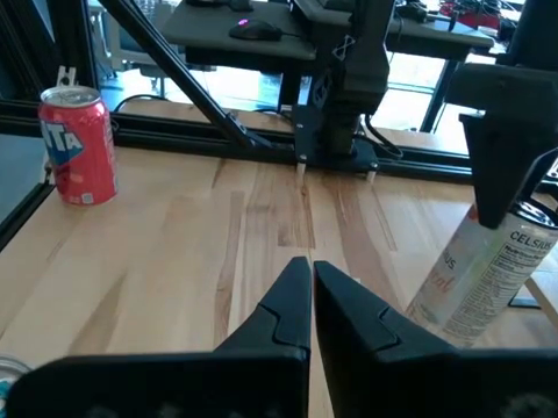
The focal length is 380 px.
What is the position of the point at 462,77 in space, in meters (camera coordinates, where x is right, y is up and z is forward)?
(0.092, 0.066, 0.187)

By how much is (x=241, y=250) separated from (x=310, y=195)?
148 millimetres

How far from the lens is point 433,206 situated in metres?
0.538

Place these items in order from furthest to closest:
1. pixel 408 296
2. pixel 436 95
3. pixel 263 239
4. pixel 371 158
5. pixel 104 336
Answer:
1. pixel 436 95
2. pixel 371 158
3. pixel 263 239
4. pixel 408 296
5. pixel 104 336

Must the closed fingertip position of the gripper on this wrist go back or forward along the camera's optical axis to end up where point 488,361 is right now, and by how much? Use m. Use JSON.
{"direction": "back", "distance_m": 0.074}

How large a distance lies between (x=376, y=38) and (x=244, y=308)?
357 mm

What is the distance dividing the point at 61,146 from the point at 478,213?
387 mm

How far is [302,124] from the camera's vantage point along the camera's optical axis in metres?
0.637

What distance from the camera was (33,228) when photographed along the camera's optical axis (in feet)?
1.313

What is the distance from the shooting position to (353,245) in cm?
44.5

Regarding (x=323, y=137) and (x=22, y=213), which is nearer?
(x=22, y=213)

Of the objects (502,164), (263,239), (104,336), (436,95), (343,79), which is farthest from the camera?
(436,95)

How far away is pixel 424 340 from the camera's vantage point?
61 millimetres

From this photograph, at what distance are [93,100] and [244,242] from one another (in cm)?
21.7

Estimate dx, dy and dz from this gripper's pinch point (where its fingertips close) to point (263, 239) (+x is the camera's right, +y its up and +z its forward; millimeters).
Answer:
(-30, -17, 326)

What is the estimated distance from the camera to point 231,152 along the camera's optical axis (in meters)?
0.569

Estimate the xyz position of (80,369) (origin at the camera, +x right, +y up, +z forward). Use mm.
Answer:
(-18, -14, 34)

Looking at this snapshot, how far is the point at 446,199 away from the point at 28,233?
540 millimetres

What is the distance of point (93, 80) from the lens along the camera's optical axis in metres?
0.506

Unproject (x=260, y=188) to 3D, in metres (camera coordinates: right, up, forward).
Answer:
(-0.024, 0.028, 0.519)

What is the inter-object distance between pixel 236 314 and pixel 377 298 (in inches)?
11.33

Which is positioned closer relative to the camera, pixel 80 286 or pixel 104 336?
pixel 104 336

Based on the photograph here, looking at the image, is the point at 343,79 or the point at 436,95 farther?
the point at 436,95

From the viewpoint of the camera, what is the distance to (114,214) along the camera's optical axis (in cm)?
43.7

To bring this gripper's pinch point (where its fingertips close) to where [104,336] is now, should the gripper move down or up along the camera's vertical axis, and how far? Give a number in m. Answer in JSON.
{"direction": "down", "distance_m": 0.087}

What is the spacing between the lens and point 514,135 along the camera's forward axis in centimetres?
20.8

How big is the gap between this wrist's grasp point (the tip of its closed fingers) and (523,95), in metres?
0.139
